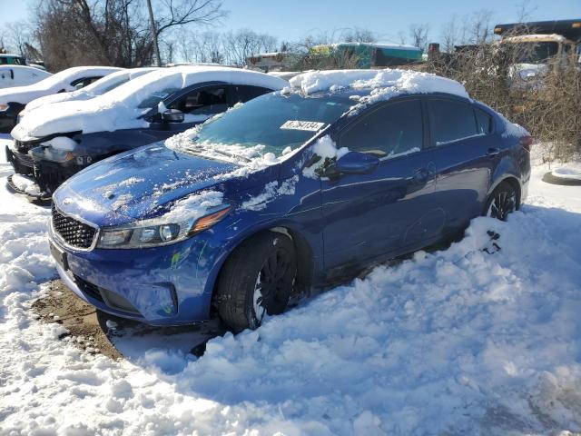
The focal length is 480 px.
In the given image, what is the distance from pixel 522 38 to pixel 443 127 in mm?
6603

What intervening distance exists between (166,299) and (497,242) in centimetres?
300

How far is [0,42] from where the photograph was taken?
65.7 meters

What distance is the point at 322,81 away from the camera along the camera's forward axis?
4.16 meters

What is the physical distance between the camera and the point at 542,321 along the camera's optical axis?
3258 mm

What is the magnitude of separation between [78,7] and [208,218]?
30.7 m

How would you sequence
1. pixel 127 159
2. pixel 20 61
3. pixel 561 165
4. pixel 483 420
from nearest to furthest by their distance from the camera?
pixel 483 420 < pixel 127 159 < pixel 561 165 < pixel 20 61

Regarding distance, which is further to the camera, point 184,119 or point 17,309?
point 184,119

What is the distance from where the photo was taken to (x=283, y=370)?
269 centimetres

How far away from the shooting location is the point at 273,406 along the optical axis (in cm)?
242

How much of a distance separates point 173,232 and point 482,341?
2.02 metres

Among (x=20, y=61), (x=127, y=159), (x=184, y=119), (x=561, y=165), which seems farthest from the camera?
(x=20, y=61)

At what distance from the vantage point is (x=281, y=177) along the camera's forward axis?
10.2 ft

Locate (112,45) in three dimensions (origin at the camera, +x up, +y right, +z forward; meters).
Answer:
(10.19, -10.57, 28.55)

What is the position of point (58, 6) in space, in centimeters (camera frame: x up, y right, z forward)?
(1343, -1476, 3066)

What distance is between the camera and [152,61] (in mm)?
30094

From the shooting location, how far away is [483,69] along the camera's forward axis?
31.4 feet

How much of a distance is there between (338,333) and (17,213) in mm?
4084

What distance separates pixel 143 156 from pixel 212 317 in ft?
4.70

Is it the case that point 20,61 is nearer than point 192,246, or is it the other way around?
point 192,246

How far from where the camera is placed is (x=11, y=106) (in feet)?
36.2

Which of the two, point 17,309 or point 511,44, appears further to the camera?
point 511,44

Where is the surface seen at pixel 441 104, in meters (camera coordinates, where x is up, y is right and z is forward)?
(0.99, 1.31, 4.19)
